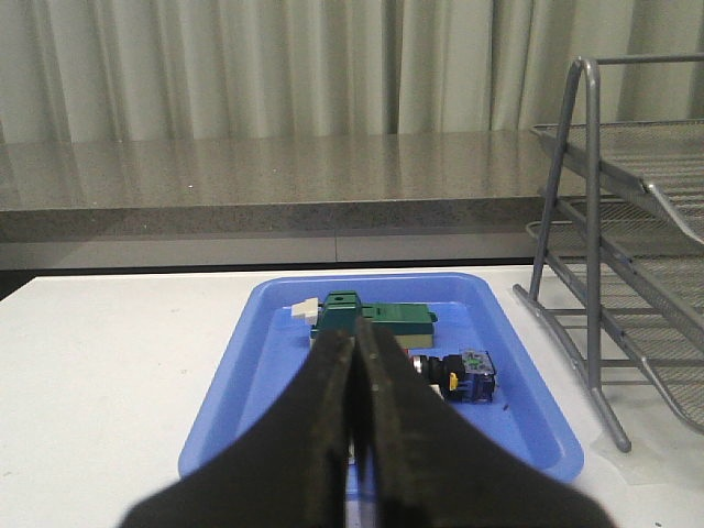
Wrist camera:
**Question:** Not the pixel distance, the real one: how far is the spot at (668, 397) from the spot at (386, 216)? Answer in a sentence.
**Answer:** Measured point to point, the spot at (668, 397) and the spot at (386, 216) are 0.413 m apart.

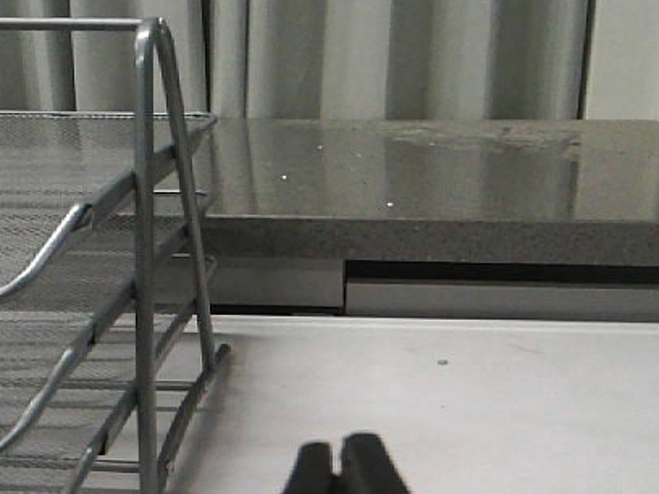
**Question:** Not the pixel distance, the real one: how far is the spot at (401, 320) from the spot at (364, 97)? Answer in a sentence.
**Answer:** Measured point to point, the spot at (401, 320) and the spot at (364, 97) are 0.617 m apart.

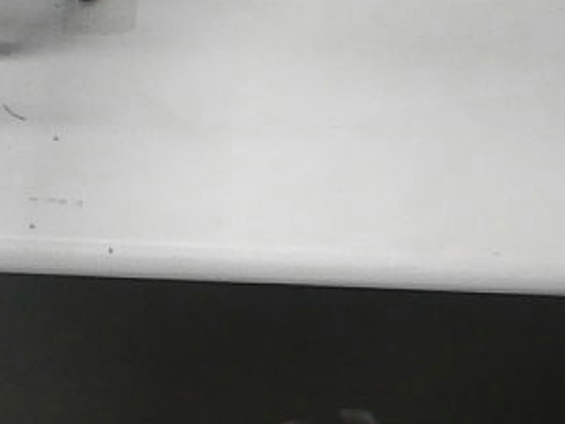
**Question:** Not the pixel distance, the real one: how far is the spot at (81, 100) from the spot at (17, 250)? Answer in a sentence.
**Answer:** Measured point to point, the spot at (81, 100) and the spot at (17, 250) are 0.066 m apart.

